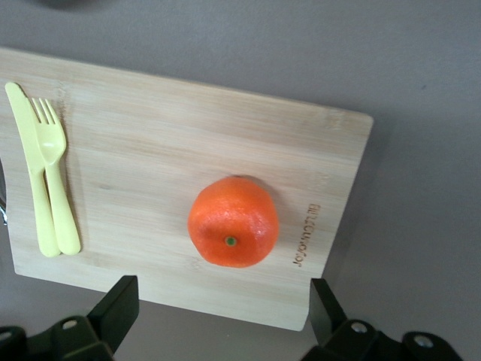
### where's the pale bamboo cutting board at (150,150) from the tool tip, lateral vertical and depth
7.1 cm left; 8.3 cm up; 10.1 cm forward

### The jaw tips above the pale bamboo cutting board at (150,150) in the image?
no

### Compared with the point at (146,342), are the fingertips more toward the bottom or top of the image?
top

